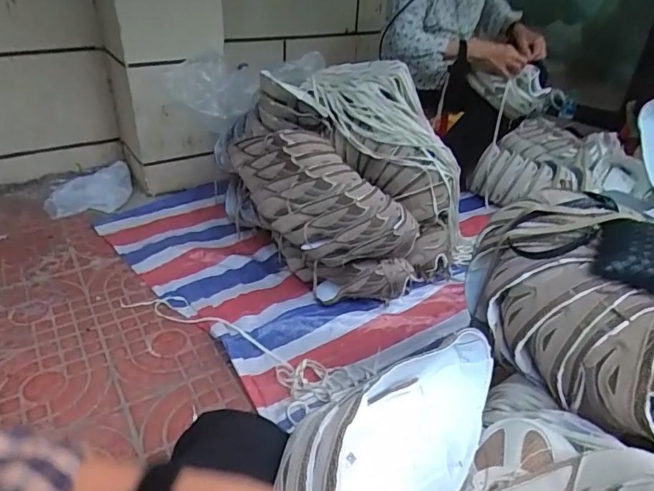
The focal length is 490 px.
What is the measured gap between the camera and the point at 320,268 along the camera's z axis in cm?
115.7

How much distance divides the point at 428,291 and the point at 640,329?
0.765 metres

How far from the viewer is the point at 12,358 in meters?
1.023

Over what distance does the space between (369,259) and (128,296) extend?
1.979 ft

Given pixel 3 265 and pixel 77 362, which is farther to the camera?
pixel 3 265

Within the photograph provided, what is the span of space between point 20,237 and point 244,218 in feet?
2.120

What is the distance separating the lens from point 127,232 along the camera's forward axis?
1404mm

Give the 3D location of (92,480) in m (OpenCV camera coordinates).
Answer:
(-0.125, 0.125, 0.260)

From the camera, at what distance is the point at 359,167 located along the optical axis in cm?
118.6

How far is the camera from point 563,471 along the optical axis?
1.378 ft

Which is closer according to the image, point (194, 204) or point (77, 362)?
point (77, 362)

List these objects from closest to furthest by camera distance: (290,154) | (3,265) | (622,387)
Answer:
(622,387) → (290,154) → (3,265)

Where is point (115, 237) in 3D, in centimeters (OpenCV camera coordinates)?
(-60.4, -2.2, 139.1)

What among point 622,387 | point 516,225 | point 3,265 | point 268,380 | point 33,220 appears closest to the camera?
point 622,387

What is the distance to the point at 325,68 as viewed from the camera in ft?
3.944

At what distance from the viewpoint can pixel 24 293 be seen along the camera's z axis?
47.47 inches

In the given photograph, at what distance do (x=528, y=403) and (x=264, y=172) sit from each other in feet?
2.494

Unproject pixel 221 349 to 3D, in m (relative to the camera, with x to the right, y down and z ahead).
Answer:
(-0.232, 0.229, 1.066)

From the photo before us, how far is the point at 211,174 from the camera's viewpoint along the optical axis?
153.7cm

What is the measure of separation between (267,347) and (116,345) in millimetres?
329

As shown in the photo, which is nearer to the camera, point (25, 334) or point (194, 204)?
point (25, 334)

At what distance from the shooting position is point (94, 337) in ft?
3.573

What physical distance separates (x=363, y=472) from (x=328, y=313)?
697mm
